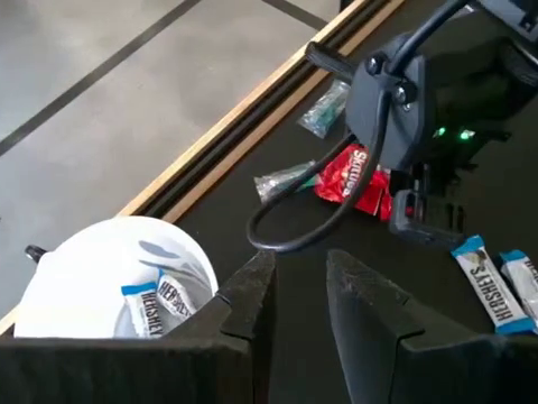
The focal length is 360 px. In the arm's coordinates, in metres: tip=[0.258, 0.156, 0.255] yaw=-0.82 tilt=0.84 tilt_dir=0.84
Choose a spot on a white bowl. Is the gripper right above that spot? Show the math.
White bowl: at (103, 279)
Going straight down, the gripper lands at: (312, 356)
Gap right in the picture ≈ -0.185 m
Gap up in the picture ≈ 0.061 m
Picture right, in the arm's axes = (cos(yaw), sin(yaw)) = (cos(-0.82), sin(-0.82)) = (0.682, -0.731)
Picture up, in the arm's axes = (-sin(yaw), cos(yaw)) = (0.731, 0.682)
Move = gap right * picture right + gap up * picture up = -0.185 * (0.682, -0.731) + 0.061 * (0.731, 0.682) = (-0.082, 0.177) m
Target = tip + move = (0.258, 0.156) + (-0.082, 0.177) = (0.176, 0.333) m
Distance to move = sqrt((-0.082)^2 + 0.177^2) = 0.195 m
Lined up (within 0.02 m)? 0.195 >= 0.02, so no
